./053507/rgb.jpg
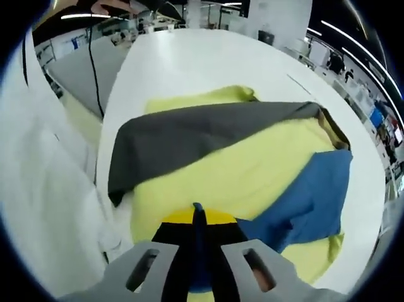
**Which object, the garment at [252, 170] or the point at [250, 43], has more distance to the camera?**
point at [250, 43]

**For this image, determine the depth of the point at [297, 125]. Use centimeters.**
19.8

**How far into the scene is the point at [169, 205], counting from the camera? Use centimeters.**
12.1

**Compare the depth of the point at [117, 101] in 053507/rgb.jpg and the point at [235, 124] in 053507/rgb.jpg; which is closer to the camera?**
point at [235, 124] in 053507/rgb.jpg

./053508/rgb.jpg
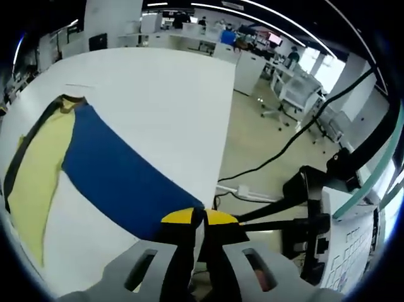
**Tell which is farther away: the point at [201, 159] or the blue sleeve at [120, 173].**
point at [201, 159]

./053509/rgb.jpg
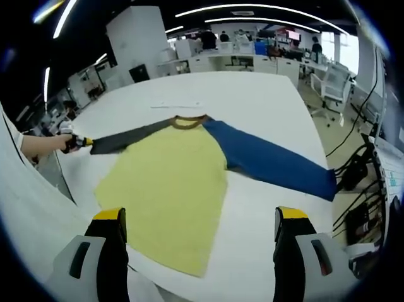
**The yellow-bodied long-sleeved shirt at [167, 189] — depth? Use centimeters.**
29.3

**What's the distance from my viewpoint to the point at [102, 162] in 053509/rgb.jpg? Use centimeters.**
40.9

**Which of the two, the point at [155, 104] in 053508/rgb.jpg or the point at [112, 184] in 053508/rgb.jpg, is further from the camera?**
point at [155, 104] in 053508/rgb.jpg

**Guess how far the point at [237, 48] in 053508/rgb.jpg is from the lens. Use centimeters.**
146.6

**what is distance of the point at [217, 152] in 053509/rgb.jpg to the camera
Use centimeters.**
34.1

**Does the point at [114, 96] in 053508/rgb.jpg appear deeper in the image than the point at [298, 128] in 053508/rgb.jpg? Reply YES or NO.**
NO

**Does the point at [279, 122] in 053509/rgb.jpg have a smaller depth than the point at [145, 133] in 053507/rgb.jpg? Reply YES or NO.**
NO

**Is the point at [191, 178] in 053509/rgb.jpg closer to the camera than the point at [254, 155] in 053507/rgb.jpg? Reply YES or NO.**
NO

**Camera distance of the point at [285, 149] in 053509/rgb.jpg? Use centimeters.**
30.2

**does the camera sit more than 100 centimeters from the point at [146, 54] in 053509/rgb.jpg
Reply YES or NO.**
YES

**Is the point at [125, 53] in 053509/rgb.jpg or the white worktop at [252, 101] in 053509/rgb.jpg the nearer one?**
white worktop at [252, 101] in 053509/rgb.jpg

